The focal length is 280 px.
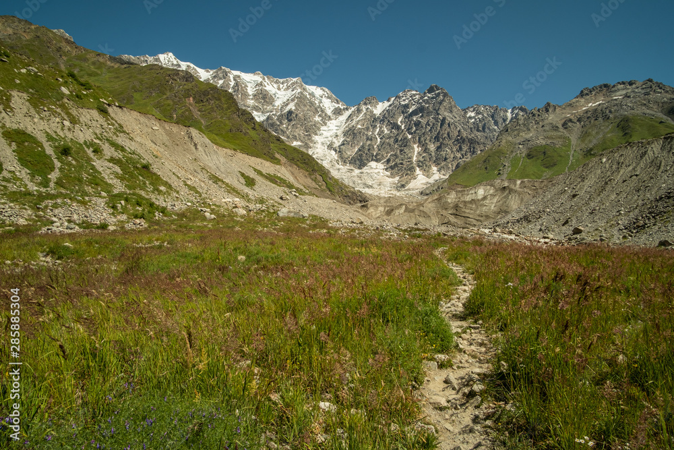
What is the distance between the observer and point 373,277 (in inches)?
265

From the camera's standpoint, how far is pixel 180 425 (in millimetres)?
2238

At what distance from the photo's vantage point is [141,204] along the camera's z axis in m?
24.2

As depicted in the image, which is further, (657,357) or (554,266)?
(554,266)

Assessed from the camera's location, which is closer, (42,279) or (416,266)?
(42,279)

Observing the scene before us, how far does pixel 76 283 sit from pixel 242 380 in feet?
17.9

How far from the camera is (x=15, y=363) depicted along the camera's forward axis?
2.81 meters

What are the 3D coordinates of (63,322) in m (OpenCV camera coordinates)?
(-3.99, 1.41, 4.03)

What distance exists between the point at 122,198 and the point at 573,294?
29.2 metres

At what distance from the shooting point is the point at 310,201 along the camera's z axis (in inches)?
2048

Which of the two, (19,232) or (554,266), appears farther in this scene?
(19,232)

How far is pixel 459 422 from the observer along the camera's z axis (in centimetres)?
312

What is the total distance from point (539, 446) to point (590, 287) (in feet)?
12.9

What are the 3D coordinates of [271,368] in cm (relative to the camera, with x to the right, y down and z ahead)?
(-83, 179, 347)

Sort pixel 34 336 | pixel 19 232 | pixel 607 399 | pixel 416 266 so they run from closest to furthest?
pixel 607 399, pixel 34 336, pixel 416 266, pixel 19 232

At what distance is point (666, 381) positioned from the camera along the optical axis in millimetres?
2889

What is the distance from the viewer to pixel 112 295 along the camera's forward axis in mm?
5129

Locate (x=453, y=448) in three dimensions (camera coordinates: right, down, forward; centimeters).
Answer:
(116, 222, 275)

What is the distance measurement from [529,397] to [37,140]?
35.5 metres

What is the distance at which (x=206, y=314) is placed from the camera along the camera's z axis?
4.47 meters

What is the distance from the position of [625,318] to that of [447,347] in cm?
294

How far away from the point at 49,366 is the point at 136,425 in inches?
64.9

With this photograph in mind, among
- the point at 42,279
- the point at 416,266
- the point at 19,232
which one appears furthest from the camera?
the point at 19,232
